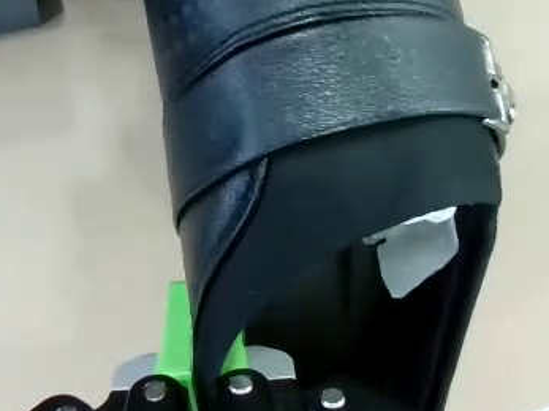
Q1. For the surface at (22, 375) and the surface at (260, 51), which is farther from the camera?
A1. surface at (22, 375)

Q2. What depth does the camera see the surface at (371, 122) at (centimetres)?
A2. 9.7

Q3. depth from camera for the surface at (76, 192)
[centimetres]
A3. 37.1

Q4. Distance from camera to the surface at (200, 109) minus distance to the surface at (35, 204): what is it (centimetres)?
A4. -26.4

